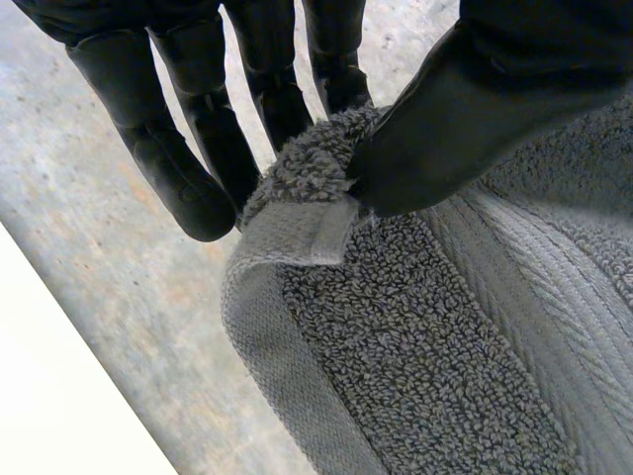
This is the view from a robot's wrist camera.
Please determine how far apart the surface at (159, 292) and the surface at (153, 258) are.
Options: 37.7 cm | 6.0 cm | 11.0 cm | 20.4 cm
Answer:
6.0 cm
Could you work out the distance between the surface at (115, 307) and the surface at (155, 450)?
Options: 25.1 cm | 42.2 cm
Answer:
25.1 cm
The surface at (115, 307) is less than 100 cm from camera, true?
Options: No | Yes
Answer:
Yes
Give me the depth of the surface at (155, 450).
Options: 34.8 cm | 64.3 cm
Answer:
64.3 cm
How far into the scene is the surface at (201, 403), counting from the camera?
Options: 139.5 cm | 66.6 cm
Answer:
66.6 cm
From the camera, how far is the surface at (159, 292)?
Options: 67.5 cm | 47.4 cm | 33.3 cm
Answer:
67.5 cm
